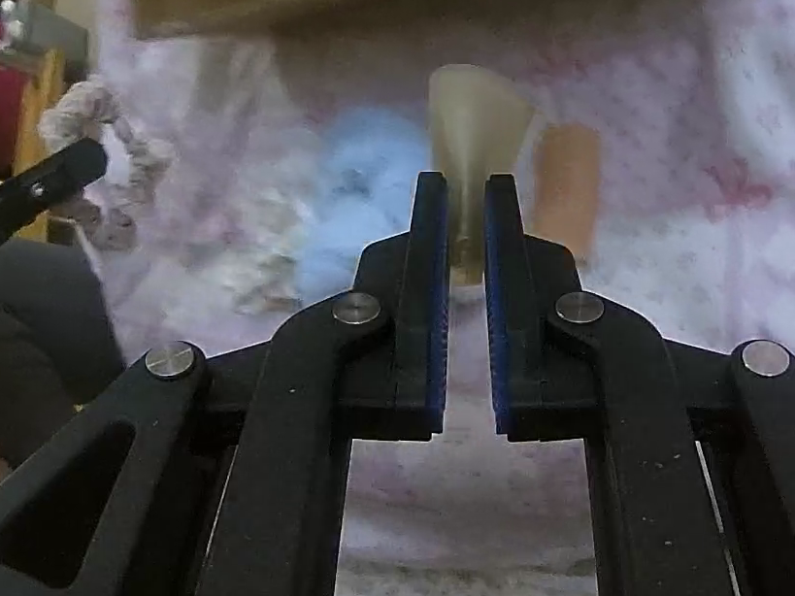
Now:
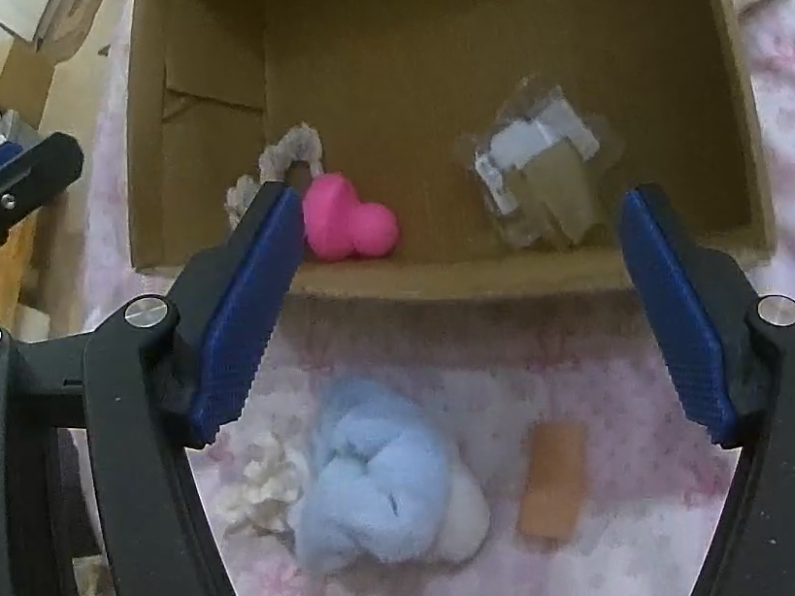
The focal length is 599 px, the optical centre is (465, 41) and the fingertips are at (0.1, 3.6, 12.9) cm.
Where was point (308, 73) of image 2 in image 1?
out of view
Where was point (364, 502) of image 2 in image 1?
[368, 226]
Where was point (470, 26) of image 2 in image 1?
out of view
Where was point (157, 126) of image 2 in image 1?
out of view
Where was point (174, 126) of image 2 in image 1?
out of view
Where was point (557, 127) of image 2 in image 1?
out of view
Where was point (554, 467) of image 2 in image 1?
[566, 185]
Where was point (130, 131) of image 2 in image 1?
out of view
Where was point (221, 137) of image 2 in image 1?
out of view
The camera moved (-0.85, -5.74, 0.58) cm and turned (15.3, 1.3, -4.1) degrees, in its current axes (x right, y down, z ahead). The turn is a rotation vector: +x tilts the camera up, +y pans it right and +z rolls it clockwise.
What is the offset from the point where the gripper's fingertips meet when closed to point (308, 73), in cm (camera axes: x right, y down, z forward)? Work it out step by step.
In image 1: out of view, so can't triangulate
Depth ≈ 35.5 cm
Right of the camera ≈ -9.6 cm
Down from the camera ≈ 1.9 cm
Offset = (right, down, depth) - fingertips = (-9.6, 1.9, 35.5) - (0.1, 3.6, 12.9) = (-9.7, -1.7, 22.6) cm
Would closing now pinch that exact spot? no
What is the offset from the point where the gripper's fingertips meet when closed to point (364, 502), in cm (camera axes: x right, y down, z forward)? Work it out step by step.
In image 1: (368, 226)
Lens distortion: too large to triangulate
Depth ≈ 17.0 cm
Right of the camera ≈ -3.7 cm
Down from the camera ≈ 17.0 cm
Offset = (right, down, depth) - fingertips = (-3.7, 17.0, 17.0) - (0.1, 3.6, 12.9) = (-3.8, 13.4, 4.1) cm
Would closing now pinch that exact spot? no
